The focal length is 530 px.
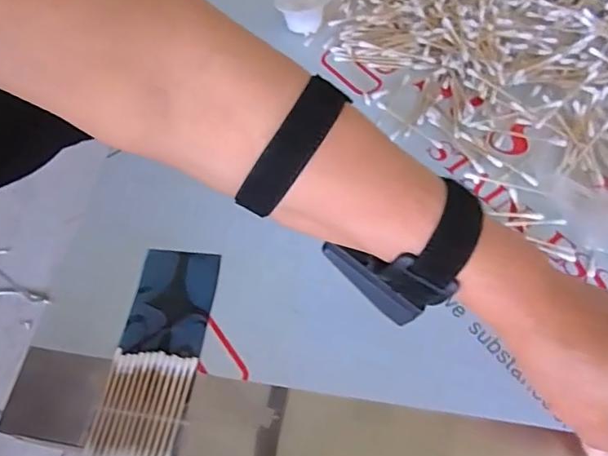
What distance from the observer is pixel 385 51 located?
19.78 inches

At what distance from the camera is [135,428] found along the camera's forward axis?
34.3 centimetres

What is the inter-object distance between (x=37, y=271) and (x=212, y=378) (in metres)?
0.714

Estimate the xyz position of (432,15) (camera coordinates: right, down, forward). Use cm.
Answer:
(12.2, -20.3, 50.8)

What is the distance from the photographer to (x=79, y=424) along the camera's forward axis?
0.347m

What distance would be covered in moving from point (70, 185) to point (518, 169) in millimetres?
806

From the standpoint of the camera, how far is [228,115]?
24.1 cm

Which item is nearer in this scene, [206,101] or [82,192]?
[206,101]

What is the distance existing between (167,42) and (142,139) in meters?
0.053

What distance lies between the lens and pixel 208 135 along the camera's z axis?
0.248 meters

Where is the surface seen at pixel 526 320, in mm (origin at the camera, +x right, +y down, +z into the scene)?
(110, 45, 277)

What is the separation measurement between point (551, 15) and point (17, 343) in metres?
0.873

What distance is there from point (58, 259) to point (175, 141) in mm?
808

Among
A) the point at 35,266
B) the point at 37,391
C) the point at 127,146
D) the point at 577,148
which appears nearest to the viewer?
the point at 127,146

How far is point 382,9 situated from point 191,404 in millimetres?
407

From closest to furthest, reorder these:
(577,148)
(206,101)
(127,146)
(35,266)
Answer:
1. (206,101)
2. (127,146)
3. (577,148)
4. (35,266)

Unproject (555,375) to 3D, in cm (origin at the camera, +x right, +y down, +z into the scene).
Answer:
(12.6, 7.4, 28.4)

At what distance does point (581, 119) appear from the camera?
44.4 cm

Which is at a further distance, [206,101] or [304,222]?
[304,222]

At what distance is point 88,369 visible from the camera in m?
0.365

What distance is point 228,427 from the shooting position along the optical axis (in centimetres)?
35.2

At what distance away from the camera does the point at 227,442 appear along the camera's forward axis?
34.7 centimetres
